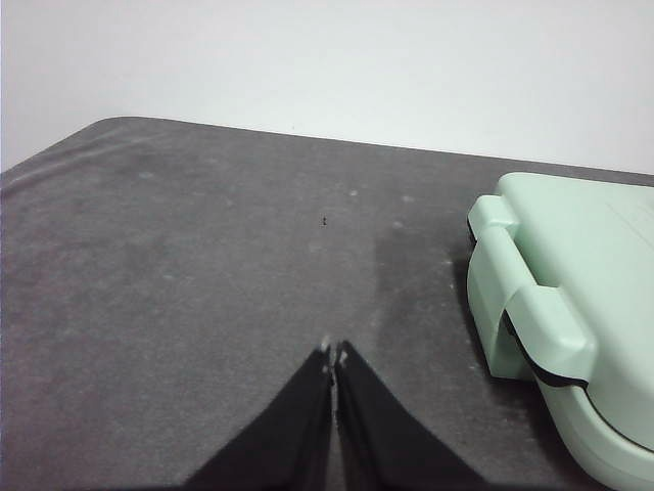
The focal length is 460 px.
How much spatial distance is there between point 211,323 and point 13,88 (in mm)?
600

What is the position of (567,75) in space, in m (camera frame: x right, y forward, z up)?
(0.324, 0.649, 0.238)

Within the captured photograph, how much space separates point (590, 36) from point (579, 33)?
0.015 meters

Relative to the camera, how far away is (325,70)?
656mm

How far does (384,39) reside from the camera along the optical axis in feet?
2.077

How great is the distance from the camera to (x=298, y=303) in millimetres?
349

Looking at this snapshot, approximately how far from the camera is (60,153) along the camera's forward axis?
55.5 cm

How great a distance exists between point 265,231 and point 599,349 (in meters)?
0.299

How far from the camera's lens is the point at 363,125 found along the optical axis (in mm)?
692

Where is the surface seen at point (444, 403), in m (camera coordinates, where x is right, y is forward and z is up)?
(0.065, 0.278, -0.094)

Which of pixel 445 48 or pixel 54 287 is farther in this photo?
pixel 445 48

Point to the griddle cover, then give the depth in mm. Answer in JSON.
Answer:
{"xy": [573, 306], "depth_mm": 239}

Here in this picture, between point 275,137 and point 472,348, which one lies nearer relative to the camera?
point 472,348

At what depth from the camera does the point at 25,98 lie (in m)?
0.688

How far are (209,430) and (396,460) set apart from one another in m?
0.203

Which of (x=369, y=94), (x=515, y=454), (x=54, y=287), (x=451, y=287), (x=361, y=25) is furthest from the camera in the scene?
(x=369, y=94)

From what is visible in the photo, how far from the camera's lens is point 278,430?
0.261ft

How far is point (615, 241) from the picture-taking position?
0.290m
